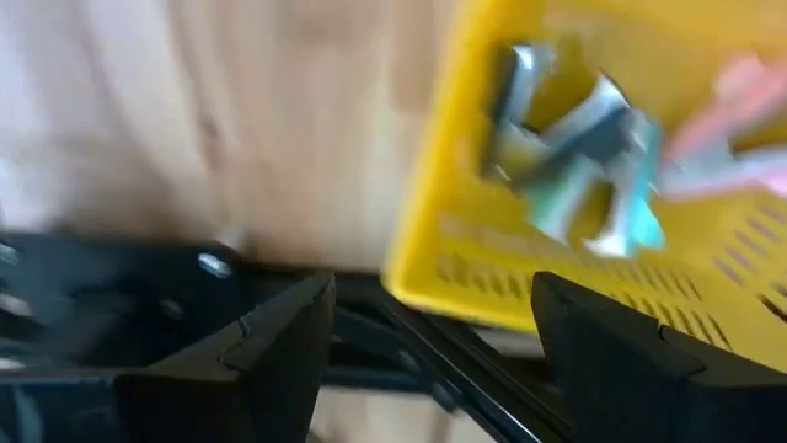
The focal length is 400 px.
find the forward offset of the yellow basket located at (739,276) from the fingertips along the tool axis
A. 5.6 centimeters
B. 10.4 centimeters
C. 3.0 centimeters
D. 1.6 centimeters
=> A. 5.6 centimeters
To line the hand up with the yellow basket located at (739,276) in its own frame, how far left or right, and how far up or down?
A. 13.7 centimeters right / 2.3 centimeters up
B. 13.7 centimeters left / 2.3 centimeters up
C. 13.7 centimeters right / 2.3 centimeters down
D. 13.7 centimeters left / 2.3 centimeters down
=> C. 13.7 centimeters right / 2.3 centimeters down
